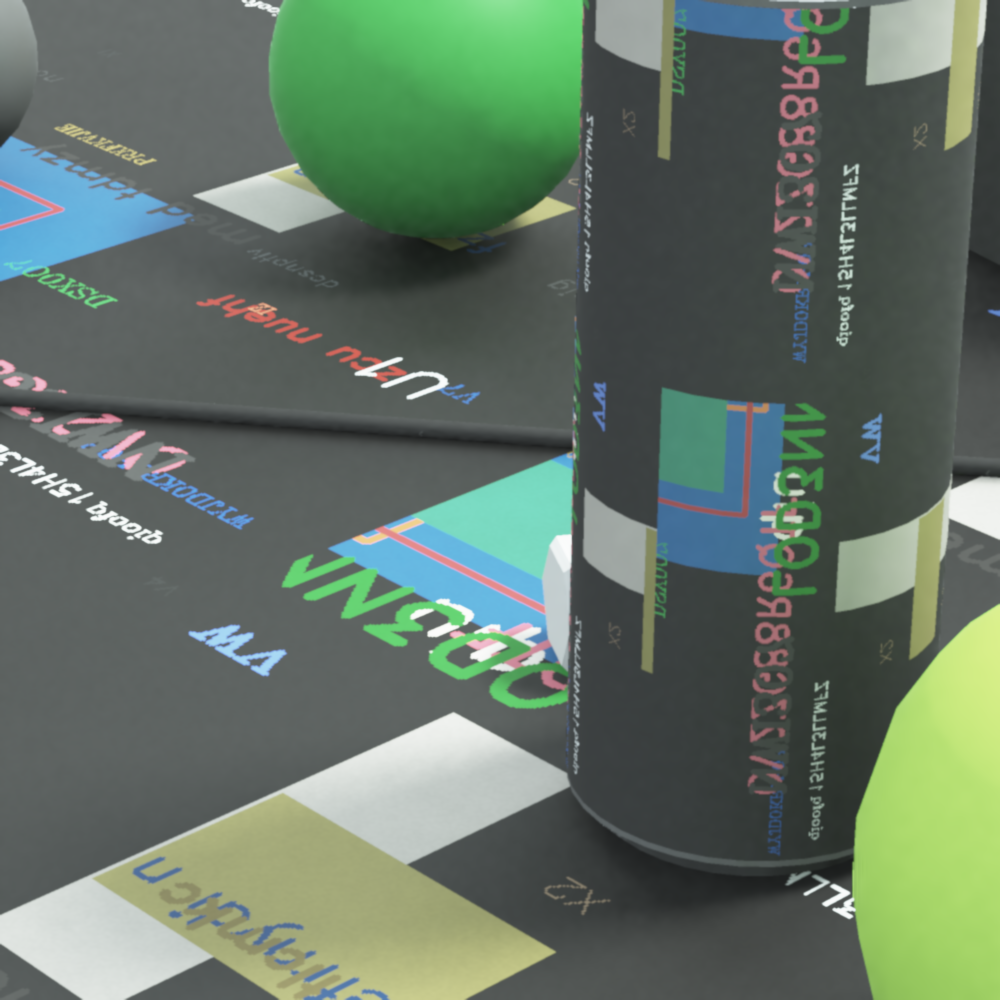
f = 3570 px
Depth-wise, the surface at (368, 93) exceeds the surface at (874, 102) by 9.1 in.
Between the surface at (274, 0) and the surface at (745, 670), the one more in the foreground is the surface at (745, 670).
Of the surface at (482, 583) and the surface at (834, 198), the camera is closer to the surface at (834, 198).
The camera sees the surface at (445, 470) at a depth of 24.6 in.
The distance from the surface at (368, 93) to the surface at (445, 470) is 3.7 in.
